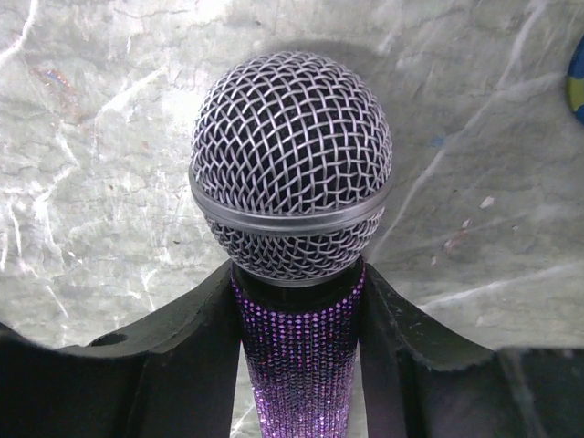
- pixel [157, 280] distance from lens: 17 centimeters
- pixel [148, 176] distance to camera: 14 centimeters
- further back: pixel [208, 256] or pixel [286, 245]: pixel [208, 256]
- greater camera distance (pixel [40, 206], pixel [250, 224]): pixel [40, 206]
- camera-to-pixel [44, 231] distance: 17 centimeters
